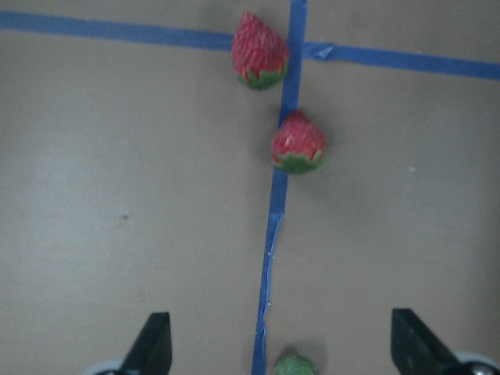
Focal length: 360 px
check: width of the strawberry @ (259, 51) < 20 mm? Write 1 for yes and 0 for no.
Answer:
0
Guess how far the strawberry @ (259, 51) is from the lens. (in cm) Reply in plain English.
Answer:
Relative to the camera, the strawberry @ (259, 51) sits at a depth of 18.5 cm.
